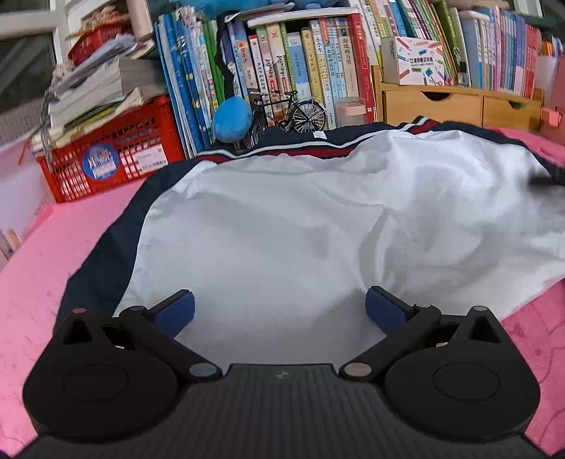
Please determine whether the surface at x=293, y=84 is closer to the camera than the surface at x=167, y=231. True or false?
False.
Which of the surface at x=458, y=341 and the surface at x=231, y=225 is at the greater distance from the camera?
surface at x=231, y=225
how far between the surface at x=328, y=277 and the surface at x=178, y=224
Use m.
0.108
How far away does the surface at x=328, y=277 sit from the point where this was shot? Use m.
0.136
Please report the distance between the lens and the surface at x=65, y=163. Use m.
0.410
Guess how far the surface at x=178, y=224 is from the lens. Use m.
0.174
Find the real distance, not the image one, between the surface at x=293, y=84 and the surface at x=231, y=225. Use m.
0.368
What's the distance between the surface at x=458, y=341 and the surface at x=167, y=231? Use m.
0.175
